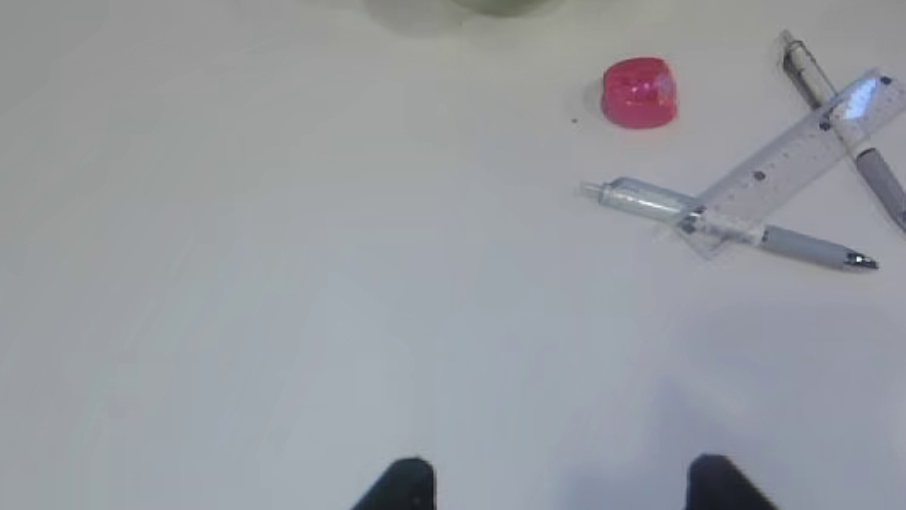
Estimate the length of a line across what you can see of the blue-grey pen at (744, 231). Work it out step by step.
Actual size ≈ 14.0 cm
Endpoints: (588, 182), (858, 268)
Size in the image = √((858 − 588)² + (268 − 182)²) = 283 px
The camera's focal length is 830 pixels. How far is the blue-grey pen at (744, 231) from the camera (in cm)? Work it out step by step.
Distance from the camera = focal length × actual size ÷ size in the image = 830 × 14.0 ÷ 283 = 41.1 cm
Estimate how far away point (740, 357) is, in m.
0.39
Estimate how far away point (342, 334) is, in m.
0.39
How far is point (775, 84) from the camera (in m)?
0.47
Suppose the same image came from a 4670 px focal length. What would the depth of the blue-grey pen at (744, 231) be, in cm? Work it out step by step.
Distance from the camera = focal length × actual size ÷ size in the image = 4670 × 14.0 ÷ 283 = 231.0 cm
